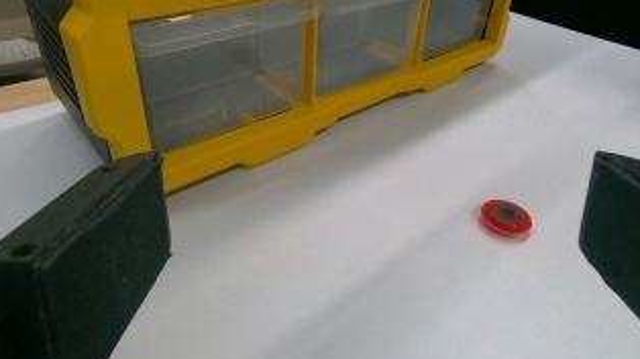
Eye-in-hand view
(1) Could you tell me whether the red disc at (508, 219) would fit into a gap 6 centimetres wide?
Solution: Yep.
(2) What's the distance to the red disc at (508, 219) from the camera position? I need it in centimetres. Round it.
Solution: 26 centimetres.
